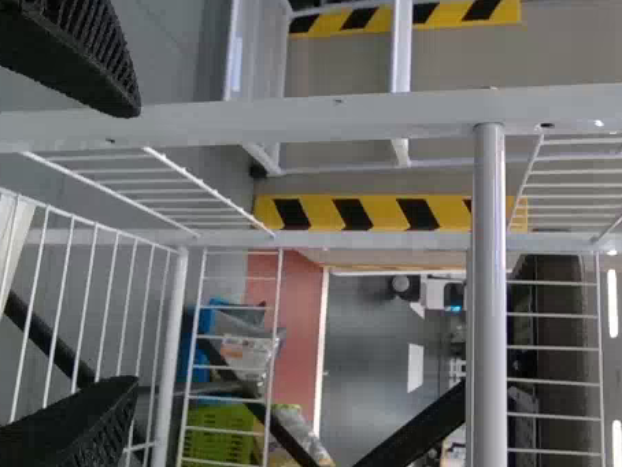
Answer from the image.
**Please report the distance between the lens and the spot at (x=77, y=128).
(1) 0.13 metres (2) 0.07 metres (3) 0.26 metres (4) 0.03 metres**
3

**what is distance of the spot at (x=334, y=76) to the camera
(1) 1.69 metres (2) 0.77 metres**
1

**distance from camera to the spot at (x=559, y=30)?
(1) 3.01 metres (2) 0.76 metres (3) 1.52 metres (4) 5.97 metres**
3

**Estimate depth: the spot at (x=447, y=69).
(1) 1.58 metres (2) 0.88 metres (3) 5.09 metres (4) 2.84 metres**
1

**Work out how far the spot at (x=288, y=191) is from the camera's viewpoint.
(1) 0.76 metres (2) 1.65 metres (3) 3.59 metres (4) 7.80 metres**
2

**Give the 3D distance separating the spot at (x=288, y=191) and the spot at (x=559, y=30).
(1) 4.00 metres (2) 0.92 metres (3) 1.92 metres**
2

